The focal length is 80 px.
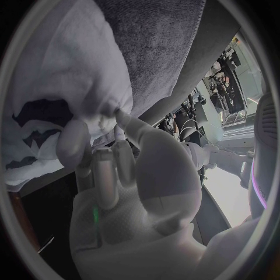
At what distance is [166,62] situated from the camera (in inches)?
2.89

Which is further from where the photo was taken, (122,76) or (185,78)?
(185,78)

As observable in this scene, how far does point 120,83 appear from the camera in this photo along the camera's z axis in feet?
0.228

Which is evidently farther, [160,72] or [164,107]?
[164,107]

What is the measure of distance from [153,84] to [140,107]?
0.184 ft

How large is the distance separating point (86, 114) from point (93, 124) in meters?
0.025

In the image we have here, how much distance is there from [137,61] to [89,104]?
0.056 m

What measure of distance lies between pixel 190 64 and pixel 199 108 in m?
1.342

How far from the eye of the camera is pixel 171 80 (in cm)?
11.7

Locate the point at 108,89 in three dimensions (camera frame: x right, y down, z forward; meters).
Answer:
(-0.029, -0.039, 0.068)

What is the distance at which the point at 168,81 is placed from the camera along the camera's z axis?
11.7 centimetres

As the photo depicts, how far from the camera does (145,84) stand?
0.317ft

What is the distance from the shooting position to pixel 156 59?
65mm

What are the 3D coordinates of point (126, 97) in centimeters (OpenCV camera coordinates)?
(-1.5, -4.4, 9.7)

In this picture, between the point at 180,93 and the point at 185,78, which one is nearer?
the point at 185,78

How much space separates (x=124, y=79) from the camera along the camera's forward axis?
0.068m

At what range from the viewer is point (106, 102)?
0.082 m
